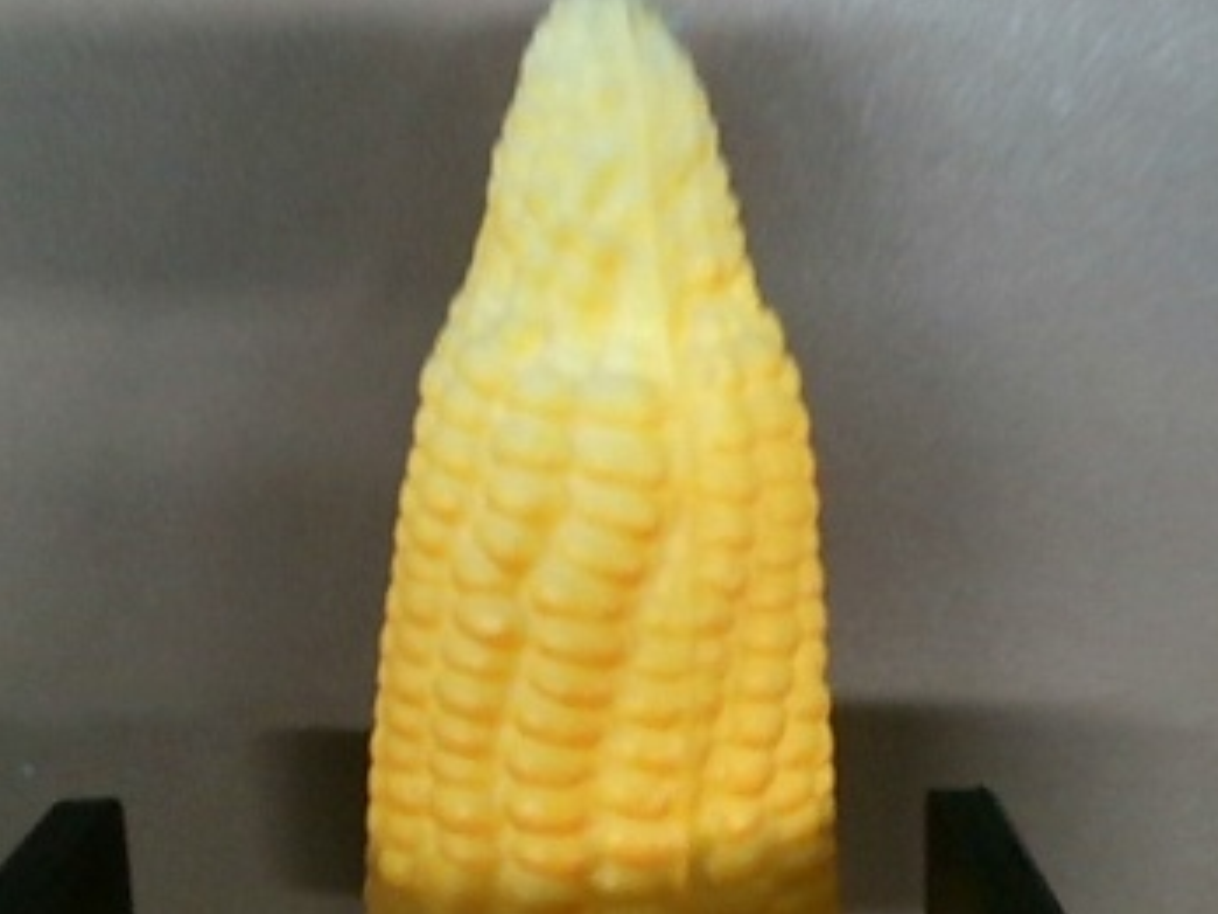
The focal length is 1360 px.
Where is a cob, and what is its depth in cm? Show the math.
Position in the image: (603, 625)
Opposite edges: (393, 569), (824, 569)
Apparent span = 824 - 393 = 431 px
Real span ≈ 4.0 cm
Depth = focal length × real span / apparent span = 1360 × 4.0 / 431 = 12.6 cm
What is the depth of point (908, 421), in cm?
15.1
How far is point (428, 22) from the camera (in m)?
0.145
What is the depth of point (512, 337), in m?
0.119
